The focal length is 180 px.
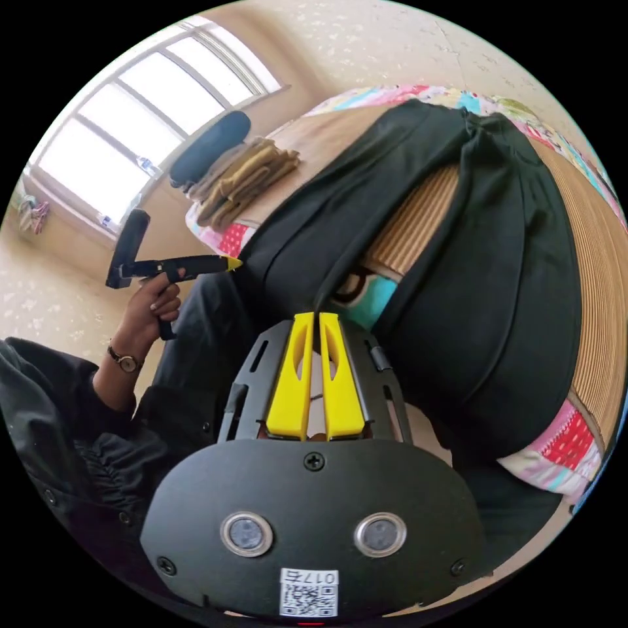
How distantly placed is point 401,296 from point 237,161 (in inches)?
26.06

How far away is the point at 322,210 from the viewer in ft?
0.87

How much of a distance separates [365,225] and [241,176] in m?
0.37

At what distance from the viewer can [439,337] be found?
0.16 meters

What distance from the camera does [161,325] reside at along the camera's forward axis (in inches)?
9.16

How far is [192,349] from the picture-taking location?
0.982 feet

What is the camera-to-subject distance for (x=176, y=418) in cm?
21.7

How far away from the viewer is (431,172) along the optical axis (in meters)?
0.20

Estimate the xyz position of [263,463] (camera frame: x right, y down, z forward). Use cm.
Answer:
(-1.4, 4.1, 4.2)

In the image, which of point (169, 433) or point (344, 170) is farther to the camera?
point (344, 170)

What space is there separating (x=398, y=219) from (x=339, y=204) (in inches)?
3.96

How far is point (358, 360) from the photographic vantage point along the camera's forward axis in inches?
3.32

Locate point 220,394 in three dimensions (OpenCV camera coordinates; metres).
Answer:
(-0.158, 0.125, 0.270)

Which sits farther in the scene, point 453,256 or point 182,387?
point 182,387

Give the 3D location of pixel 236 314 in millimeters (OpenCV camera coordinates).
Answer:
(-161, -11, 358)

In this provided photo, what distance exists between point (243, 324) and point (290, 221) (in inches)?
8.66

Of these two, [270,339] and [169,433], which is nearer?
[270,339]

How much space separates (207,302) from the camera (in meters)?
0.34

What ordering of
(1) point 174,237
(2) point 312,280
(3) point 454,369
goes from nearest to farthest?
(3) point 454,369 → (2) point 312,280 → (1) point 174,237

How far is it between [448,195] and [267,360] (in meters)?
0.31

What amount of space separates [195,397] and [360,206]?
0.40m

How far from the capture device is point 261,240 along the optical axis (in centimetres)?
31.7

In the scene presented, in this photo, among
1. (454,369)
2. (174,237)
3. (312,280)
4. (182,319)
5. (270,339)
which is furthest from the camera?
(174,237)
